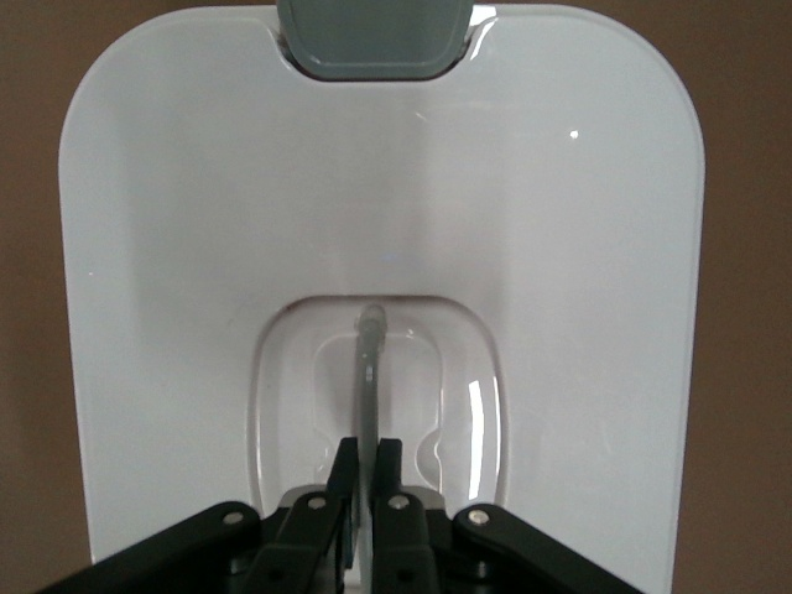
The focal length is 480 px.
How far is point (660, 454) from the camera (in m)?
0.183
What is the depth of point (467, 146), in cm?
16.8
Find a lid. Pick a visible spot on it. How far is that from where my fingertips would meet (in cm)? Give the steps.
Where the fingertips would meet: pixel (369, 483), depth ≈ 16.4 cm
Lid: pixel (557, 248), depth ≈ 17.1 cm
Forward = object depth − fingertip depth = 17.1 − 16.4 = 0.7 cm
Right of the fingertips ≈ 6.7 cm
Down from the fingertips ≈ -8.2 cm
Total distance = √(forward² + right² + down²) = √(0.7² + 6.7² + (-8.2)²) = 10.6 cm
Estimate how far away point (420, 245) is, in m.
0.175
